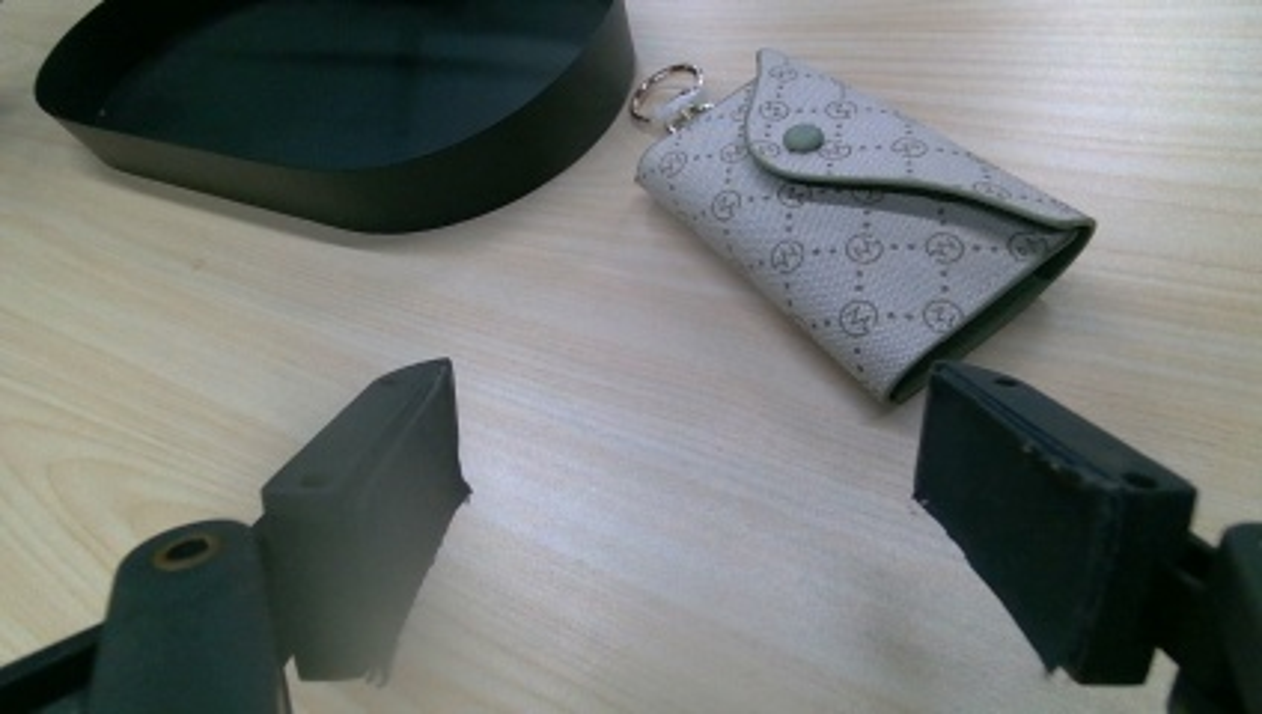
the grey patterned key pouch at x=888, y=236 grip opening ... 6 cm
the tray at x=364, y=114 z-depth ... 27 cm
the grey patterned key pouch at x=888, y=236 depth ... 15 cm
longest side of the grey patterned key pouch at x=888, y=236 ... 10 cm
